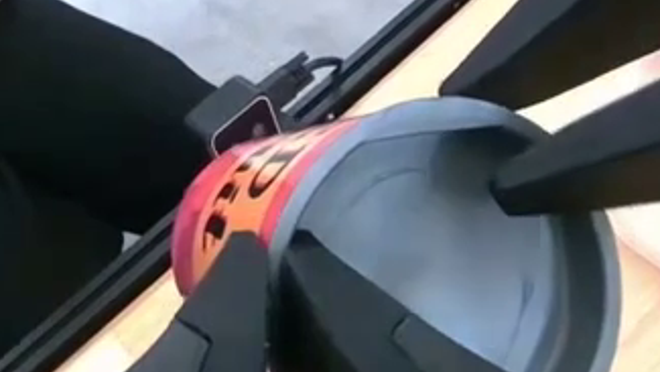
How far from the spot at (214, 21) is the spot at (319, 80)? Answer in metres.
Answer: 1.409 metres
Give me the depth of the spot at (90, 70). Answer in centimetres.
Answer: 64.5 centimetres
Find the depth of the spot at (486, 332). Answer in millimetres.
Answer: 127 millimetres
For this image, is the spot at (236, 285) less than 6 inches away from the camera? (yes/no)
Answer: Yes
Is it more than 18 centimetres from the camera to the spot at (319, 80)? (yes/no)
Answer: Yes
